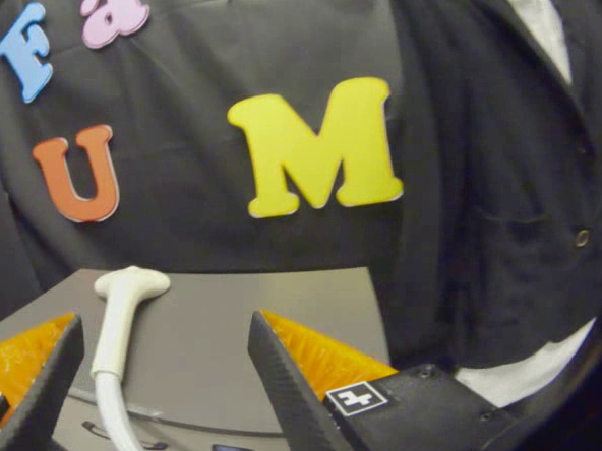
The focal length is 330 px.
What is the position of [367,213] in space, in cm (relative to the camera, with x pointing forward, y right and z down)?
(74.5, 15.6, -2.6)

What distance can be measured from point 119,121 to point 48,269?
63.6 centimetres

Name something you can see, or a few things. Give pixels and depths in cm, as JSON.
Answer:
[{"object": "grey table", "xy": [284, 306], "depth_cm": 40.9}]

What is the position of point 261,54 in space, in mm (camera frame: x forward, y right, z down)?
(622, -55, -421)

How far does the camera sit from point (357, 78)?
25.00 inches

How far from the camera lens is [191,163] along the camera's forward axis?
0.724 meters

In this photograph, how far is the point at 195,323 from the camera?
37.4 centimetres

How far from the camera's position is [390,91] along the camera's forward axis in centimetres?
63.8

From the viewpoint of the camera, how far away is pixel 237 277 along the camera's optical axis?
47.1 cm

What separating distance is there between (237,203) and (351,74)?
0.431 metres

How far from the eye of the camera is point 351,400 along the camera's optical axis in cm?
8.5

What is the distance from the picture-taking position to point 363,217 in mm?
749

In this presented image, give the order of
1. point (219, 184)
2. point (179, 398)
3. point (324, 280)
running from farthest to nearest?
1. point (219, 184)
2. point (324, 280)
3. point (179, 398)

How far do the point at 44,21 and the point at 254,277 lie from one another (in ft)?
3.177

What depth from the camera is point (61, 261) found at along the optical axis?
816 millimetres

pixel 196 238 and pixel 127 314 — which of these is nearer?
pixel 127 314

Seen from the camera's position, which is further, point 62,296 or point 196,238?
point 196,238

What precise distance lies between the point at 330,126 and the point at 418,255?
367mm
